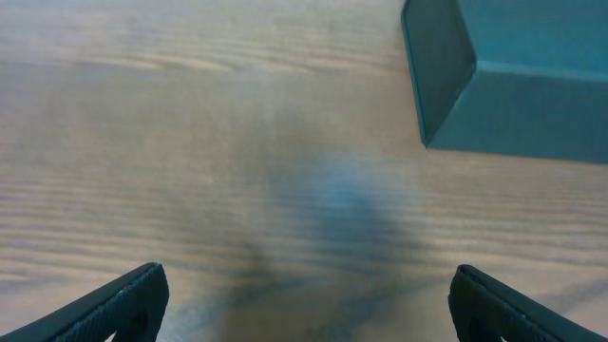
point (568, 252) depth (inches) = 8.0
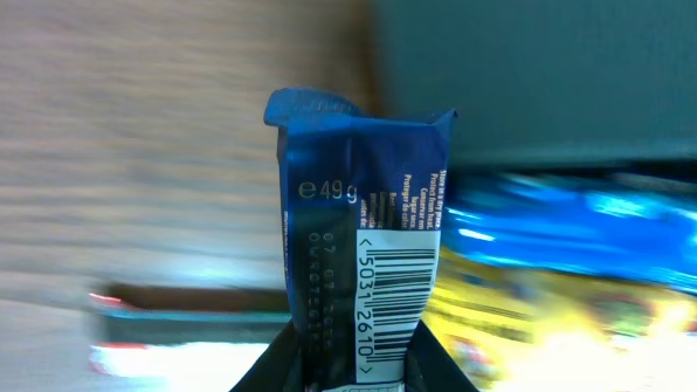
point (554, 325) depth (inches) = 5.2
